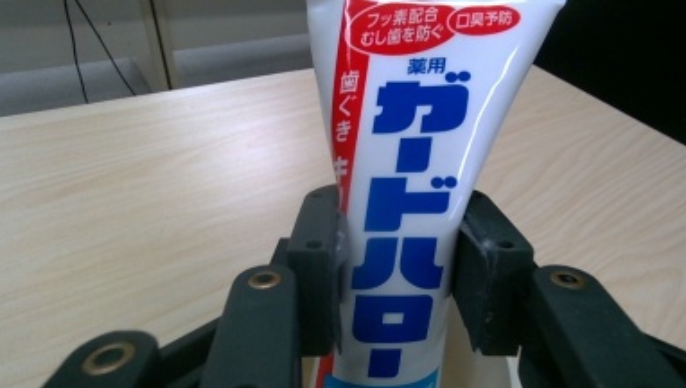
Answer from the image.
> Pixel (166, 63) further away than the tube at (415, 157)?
yes
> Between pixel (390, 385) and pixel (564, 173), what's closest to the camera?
pixel (390, 385)
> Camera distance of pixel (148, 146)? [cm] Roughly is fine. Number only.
30
